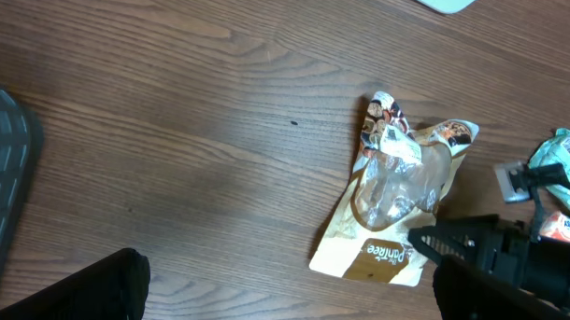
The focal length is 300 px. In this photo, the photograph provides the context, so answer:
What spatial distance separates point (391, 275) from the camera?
360 mm

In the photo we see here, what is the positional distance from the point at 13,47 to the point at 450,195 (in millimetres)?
520

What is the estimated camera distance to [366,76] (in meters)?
0.362

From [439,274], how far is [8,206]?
0.361m

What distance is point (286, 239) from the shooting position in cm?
36.1

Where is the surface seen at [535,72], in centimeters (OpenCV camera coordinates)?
(33.8, -11.8, 39.9)

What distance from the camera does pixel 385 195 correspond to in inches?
13.58

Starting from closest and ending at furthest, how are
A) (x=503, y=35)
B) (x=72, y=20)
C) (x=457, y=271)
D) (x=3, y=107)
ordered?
(x=457, y=271) < (x=3, y=107) < (x=72, y=20) < (x=503, y=35)

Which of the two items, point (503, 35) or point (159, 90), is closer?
point (159, 90)

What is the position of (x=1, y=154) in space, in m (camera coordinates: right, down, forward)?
(-0.227, -0.005, 0.244)

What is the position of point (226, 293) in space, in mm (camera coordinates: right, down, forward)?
(-68, 157, 355)

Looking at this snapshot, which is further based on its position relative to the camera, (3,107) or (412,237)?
(412,237)

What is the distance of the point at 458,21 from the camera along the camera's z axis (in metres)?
0.376

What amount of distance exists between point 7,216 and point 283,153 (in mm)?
276

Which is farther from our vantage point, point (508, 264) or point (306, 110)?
point (306, 110)

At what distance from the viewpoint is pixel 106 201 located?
327 mm

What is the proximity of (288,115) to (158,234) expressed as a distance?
0.650 ft

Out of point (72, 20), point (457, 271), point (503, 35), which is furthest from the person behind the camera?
point (503, 35)

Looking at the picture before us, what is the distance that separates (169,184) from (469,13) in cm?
42.1

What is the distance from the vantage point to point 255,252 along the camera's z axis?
357 mm

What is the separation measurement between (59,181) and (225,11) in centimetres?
25.3

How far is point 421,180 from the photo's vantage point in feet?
1.140

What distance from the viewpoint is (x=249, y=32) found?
33.7 cm
